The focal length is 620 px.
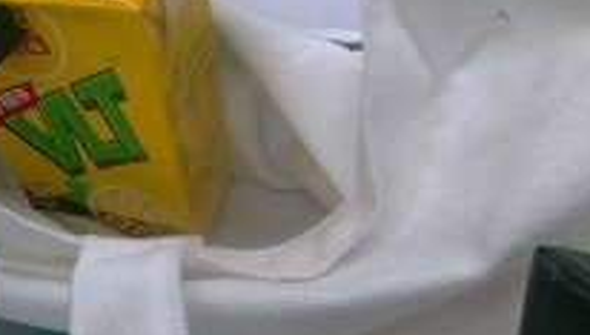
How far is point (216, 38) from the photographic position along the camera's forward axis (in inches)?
7.80

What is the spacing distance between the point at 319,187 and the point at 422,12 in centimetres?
9.9

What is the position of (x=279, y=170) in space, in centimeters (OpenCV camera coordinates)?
(-0.7, 0.1, 23.4)

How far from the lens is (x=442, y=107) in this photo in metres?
0.15

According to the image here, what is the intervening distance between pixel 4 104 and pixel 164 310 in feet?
0.32

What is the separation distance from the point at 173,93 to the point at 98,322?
0.08m

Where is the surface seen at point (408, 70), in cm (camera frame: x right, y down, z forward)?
(2.5, -2.2, 15.0)

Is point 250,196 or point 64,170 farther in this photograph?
point 250,196

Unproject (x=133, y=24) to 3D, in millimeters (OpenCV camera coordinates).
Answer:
(-37, -33, 142)

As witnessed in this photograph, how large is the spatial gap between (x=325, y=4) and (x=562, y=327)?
28.2 centimetres

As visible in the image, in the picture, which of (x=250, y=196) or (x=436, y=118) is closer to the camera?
(x=436, y=118)

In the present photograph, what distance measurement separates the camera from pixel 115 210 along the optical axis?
0.20 m

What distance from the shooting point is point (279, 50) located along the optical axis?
19.7 centimetres

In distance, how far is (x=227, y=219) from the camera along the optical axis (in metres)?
0.23

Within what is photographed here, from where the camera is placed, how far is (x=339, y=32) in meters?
0.32

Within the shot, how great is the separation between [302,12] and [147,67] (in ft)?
0.66

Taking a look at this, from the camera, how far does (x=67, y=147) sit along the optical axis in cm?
17.8

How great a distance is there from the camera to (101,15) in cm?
14.1

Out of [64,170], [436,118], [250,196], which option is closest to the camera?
[436,118]

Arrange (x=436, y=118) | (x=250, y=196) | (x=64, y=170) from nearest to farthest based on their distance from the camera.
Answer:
(x=436, y=118) → (x=64, y=170) → (x=250, y=196)

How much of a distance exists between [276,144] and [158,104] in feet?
0.24

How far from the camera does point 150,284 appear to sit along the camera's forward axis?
4.28 inches
